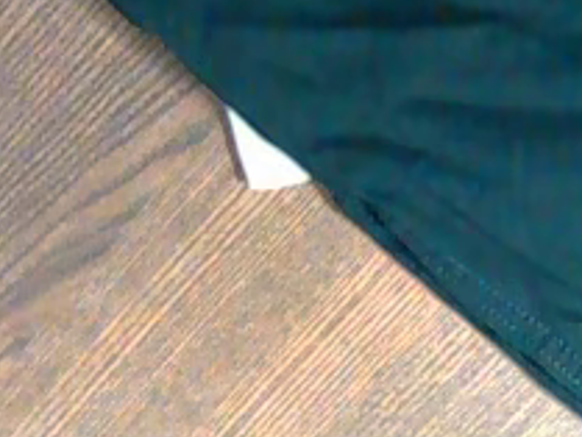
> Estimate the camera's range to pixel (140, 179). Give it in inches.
Roughly 12.5 inches from the viewpoint.
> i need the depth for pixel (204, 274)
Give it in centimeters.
The depth is 32.1 centimeters.
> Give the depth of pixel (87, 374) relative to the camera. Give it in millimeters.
The camera is 332 millimeters from pixel (87, 374).
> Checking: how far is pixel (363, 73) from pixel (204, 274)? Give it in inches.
Approximately 3.5 inches.
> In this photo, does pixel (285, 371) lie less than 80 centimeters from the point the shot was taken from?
yes
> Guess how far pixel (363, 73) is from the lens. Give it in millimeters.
Close to 294 millimeters.
